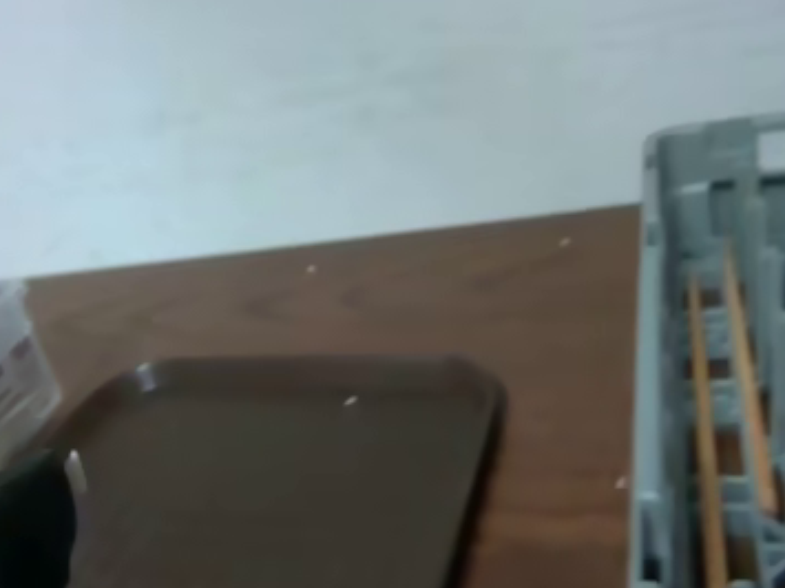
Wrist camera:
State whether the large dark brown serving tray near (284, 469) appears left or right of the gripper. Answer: Left.
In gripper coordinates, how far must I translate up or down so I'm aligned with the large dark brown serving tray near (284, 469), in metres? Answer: 0.22 metres down.
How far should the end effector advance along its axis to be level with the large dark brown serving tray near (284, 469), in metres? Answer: Approx. 0.25 metres.
